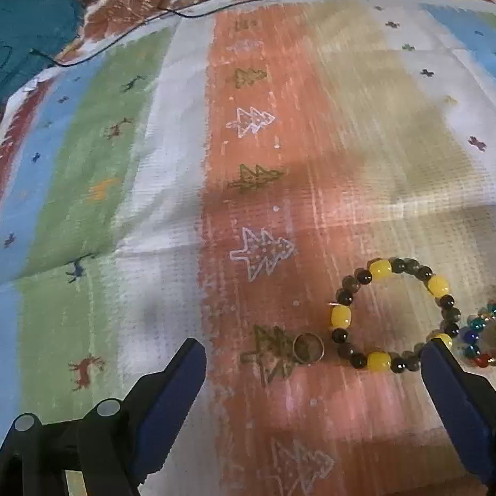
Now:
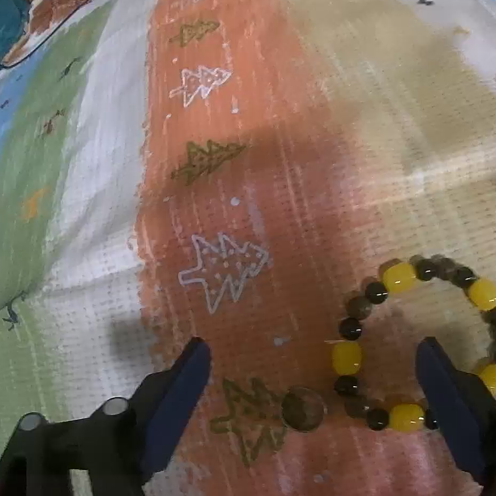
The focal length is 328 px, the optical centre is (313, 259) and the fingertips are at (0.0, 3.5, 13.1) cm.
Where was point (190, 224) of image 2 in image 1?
[242, 220]
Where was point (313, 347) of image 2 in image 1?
[319, 308]
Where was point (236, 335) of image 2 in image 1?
[267, 296]
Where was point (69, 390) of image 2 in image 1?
[123, 330]
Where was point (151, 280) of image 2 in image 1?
[209, 254]
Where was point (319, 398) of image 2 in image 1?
[320, 343]
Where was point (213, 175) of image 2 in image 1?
[261, 189]
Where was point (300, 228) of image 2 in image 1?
[317, 231]
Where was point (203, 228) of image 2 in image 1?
[251, 223]
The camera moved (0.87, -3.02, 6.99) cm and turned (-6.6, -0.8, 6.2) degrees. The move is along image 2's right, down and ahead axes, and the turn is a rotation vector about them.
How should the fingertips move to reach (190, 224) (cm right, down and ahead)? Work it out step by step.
Match in image 1: (242, 220)
Lens distortion: too large to triangulate
Estimated depth ≈ 14.5 cm
Right of the camera ≈ -5.7 cm
Down from the camera ≈ -1.6 cm
Offset = (right, down, depth) - fingertips = (-5.7, -1.6, 14.5) - (0.0, 3.5, 13.1) = (-5.7, -5.1, 1.4) cm
Would the fingertips close on that exact spot? no
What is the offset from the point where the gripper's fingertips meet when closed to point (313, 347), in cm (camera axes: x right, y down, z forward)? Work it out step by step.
Match in image 1: (319, 308)
Lens distortion: small
With the camera's turn undone = (319, 308) rotated by (6.6, 0.8, -6.2) degrees = (327, 269)
Parallax in y = 269 - 347 = -78 px
Pixels from centre = 269 - 259 = 10 px
Depth = (focal length · move down - pixels from centre · move ahead) / parallax = (328 · (-3.02) - 10 · 6.99) / (-78) = (-990.56 - 69.9) / (-78) = -1060.46 / (-78) = 13.6 cm
Right of the camera = (x - centre x) · depth / focal length = (313 - 313) · 13.6 / 328 = 0.0 cm
Down from the camera = (y - centre y) · depth / focal length = (347 - 259) · 13.6 / 328 = 3.6 cm
Offset = (right, down, depth) - fingertips = (0.0, 3.6, 13.6) - (0.0, 3.5, 13.1) = (0.0, 0.1, 0.5) cm
Would the fingertips close on that exact spot? yes
